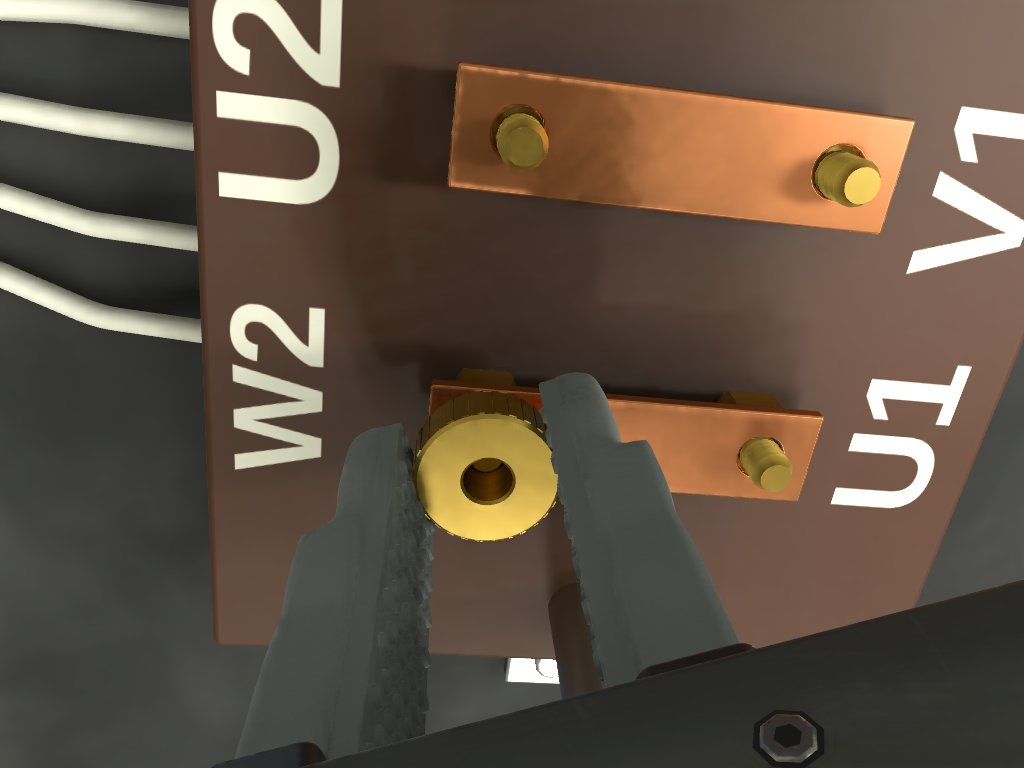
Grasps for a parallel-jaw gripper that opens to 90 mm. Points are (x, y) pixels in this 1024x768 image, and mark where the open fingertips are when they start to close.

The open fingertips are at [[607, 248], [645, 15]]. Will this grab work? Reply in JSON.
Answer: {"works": true}

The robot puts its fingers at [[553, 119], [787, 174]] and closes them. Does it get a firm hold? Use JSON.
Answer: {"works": false, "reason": "too_narrow"}

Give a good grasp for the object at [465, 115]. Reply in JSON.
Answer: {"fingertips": [[646, 262], [696, 12]]}

